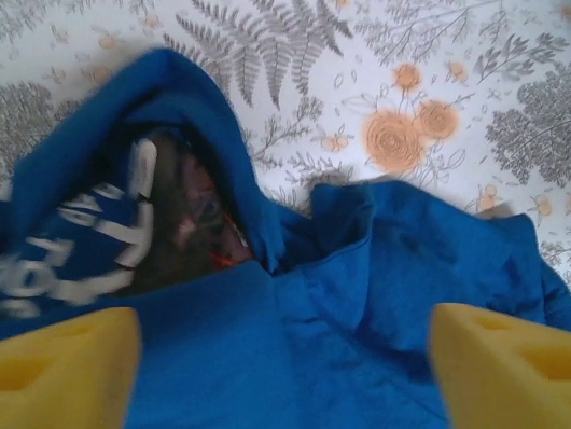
L/R of the blue cloth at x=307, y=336 w.r.t. gripper: right
the blue cloth offset above or below gripper aim (wrist camera) (inches; count up as positive): -3.7
fingertip approach offset of the blue cloth (inches): 3.2
